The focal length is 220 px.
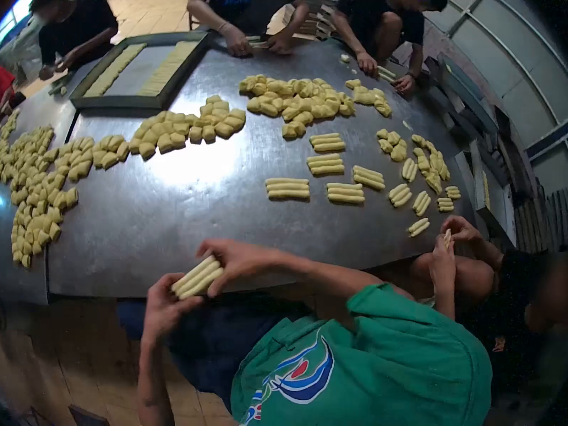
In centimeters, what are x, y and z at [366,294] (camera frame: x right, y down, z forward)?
(12.6, 12.2, 30.0)

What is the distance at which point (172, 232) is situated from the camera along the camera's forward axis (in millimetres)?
412

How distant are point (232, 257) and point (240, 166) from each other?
0.245m

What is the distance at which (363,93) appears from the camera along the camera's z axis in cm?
65.9

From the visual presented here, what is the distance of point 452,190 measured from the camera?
2.125ft

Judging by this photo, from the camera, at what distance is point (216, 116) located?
0.504 meters

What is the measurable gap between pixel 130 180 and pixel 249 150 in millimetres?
303

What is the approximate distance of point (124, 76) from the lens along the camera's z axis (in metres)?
0.482

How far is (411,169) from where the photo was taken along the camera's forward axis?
1.993 feet

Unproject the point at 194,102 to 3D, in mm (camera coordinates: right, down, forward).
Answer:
(-248, -315, 523)

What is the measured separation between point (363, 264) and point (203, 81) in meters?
0.693

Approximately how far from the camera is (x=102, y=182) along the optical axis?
394 mm

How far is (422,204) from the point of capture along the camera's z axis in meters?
0.582

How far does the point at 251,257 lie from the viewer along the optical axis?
33.7cm

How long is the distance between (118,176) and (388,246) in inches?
27.87

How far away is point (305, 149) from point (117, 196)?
1.581ft

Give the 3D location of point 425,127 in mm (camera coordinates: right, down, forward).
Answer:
(601, -362, 728)

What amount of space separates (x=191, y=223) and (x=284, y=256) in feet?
0.718
